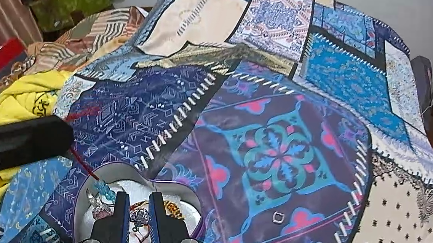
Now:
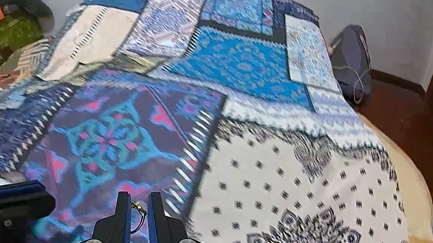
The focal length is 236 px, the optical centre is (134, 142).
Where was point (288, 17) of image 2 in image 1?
[386, 43]
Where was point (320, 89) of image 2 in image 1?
[413, 129]
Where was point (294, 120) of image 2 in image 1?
[413, 165]
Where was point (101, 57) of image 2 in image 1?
[213, 41]
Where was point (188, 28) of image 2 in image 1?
[301, 31]
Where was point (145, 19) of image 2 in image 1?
[255, 9]
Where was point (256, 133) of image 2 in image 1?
[398, 175]
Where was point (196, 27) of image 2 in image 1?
[309, 32]
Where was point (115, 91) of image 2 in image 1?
[276, 94]
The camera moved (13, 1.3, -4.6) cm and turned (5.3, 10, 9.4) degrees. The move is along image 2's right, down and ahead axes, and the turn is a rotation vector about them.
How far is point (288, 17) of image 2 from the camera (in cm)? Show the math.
Match in image 1: (386, 43)
Lens distortion: too large to triangulate
Depth by eye ~ 45.6 cm
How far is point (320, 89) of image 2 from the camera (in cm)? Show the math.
Match in image 1: (413, 129)
Lens distortion: too large to triangulate
Depth by eye ~ 32.9 cm
